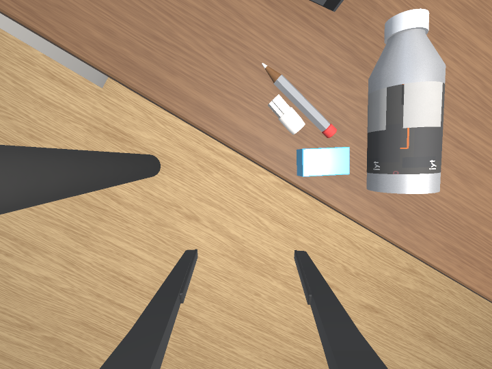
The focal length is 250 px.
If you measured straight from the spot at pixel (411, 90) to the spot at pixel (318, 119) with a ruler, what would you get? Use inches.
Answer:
about 2.7 in
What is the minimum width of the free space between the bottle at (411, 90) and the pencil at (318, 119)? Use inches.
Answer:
about 1.0 in
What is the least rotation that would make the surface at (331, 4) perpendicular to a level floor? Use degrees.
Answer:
about 0°
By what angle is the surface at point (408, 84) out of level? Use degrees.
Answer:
about 32°
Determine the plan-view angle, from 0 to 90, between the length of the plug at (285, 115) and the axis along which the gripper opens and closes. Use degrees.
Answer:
about 46°
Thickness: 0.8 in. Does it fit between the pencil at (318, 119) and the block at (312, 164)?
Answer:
no
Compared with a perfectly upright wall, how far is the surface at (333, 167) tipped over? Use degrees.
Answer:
about 90°
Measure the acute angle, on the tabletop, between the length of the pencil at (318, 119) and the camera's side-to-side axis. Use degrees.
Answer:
about 42°
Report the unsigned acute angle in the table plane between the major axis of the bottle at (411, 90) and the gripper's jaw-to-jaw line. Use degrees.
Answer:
about 87°
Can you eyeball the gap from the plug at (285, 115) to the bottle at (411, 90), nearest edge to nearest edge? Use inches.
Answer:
about 2.1 in
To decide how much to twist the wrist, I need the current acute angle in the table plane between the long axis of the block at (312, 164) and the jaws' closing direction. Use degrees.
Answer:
about 3°
